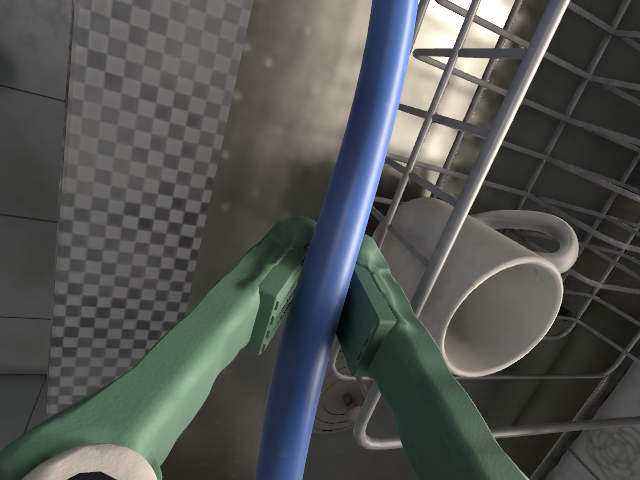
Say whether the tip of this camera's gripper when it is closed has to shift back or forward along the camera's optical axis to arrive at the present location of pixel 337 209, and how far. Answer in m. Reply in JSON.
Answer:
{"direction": "back", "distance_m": 0.035}

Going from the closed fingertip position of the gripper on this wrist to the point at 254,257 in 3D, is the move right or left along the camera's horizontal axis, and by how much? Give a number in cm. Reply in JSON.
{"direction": "left", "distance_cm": 1.8}

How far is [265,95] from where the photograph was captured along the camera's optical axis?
0.232 m

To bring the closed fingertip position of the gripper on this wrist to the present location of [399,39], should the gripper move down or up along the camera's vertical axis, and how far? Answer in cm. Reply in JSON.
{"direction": "up", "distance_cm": 5.4}

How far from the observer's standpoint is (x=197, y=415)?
1.081 ft

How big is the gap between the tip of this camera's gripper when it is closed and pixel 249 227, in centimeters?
14.1

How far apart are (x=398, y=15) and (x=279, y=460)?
123mm

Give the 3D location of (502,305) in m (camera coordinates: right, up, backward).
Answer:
(0.119, -0.043, -0.251)

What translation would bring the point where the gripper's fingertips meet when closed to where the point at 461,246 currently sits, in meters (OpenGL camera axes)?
(0.076, 0.003, -0.073)

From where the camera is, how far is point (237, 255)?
27.4cm

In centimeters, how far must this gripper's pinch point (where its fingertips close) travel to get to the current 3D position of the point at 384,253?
12.4

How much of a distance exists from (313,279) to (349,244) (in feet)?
0.045

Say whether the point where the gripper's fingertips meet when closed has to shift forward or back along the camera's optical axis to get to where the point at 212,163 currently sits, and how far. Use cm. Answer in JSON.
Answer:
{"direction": "forward", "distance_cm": 10.4}

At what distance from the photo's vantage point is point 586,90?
307 mm

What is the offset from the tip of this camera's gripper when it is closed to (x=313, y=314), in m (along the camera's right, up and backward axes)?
(-0.002, -0.014, 0.031)

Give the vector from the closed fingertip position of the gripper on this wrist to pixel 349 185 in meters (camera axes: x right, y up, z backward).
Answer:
(0.008, 0.020, 0.036)

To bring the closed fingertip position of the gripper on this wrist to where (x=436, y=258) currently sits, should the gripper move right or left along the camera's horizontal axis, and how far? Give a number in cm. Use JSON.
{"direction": "right", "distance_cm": 5.0}

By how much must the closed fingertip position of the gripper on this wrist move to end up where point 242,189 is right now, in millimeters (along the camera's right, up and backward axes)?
(-51, 40, -118)

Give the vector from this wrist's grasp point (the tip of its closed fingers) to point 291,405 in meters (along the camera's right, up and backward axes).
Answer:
(-0.008, -0.040, 0.026)
